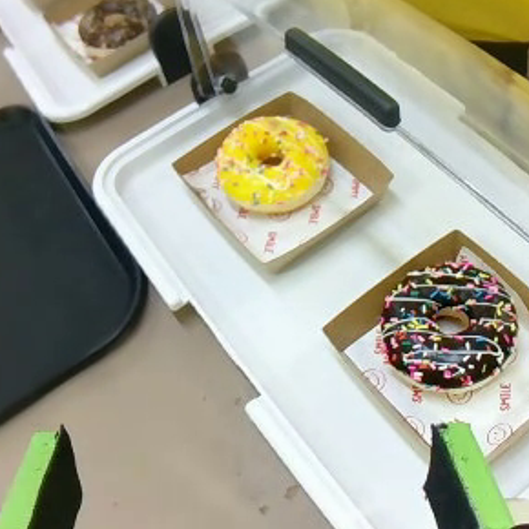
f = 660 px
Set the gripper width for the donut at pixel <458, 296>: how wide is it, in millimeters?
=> About 92 millimeters
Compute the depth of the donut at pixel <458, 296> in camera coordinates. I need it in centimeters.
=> About 43.2 centimeters
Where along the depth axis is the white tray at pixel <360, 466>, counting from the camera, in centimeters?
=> About 41.4 centimeters
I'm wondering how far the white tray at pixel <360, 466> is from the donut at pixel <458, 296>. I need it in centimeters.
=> About 13.0 centimeters
